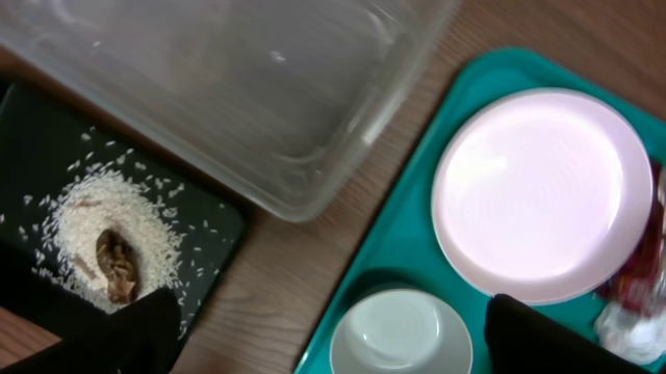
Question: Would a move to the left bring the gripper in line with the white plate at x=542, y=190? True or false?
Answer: false

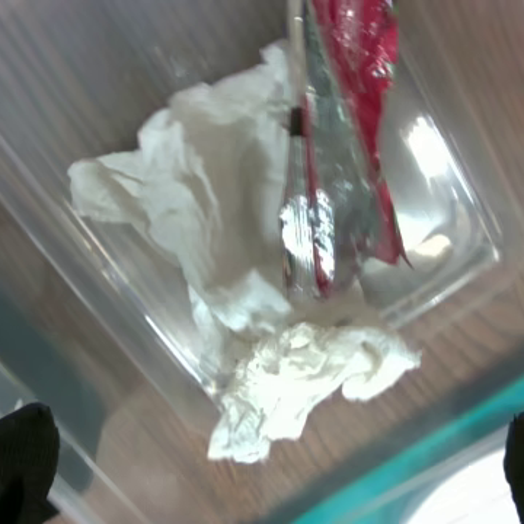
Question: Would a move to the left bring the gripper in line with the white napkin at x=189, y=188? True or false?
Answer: true

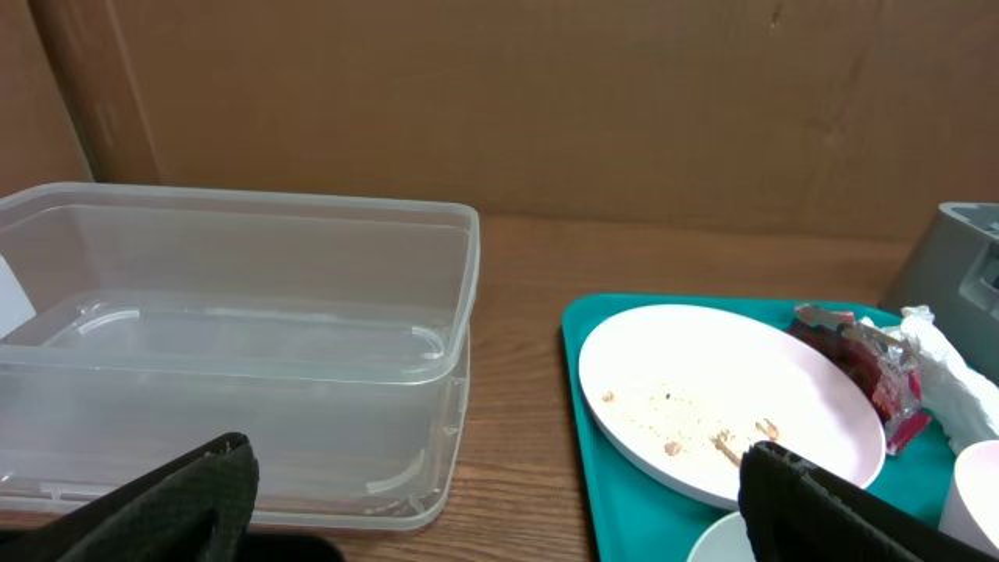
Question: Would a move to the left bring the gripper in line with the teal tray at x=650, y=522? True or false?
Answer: false

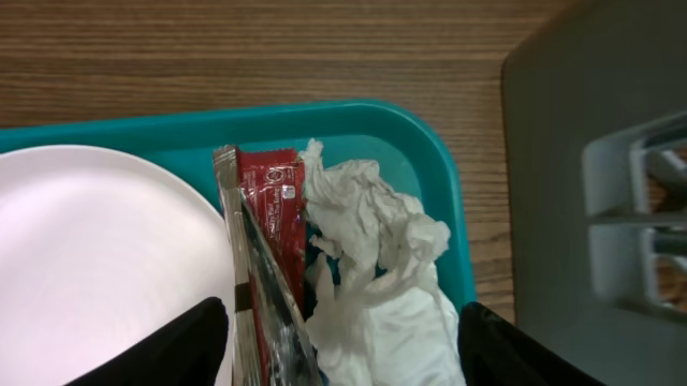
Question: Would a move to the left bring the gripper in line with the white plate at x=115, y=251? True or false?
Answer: true

